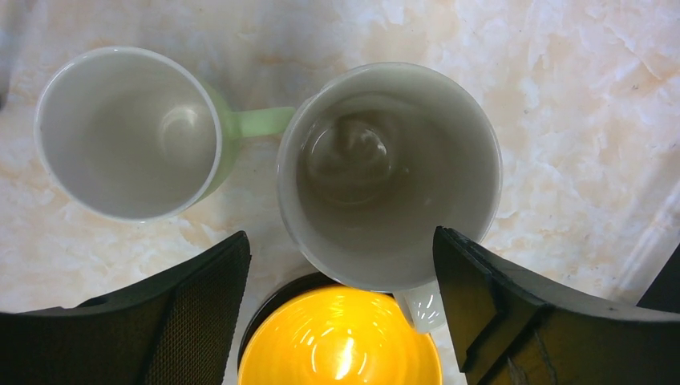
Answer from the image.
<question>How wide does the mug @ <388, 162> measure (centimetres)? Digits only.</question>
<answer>9.1</answer>
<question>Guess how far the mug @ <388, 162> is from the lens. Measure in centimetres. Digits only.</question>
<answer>27.0</answer>
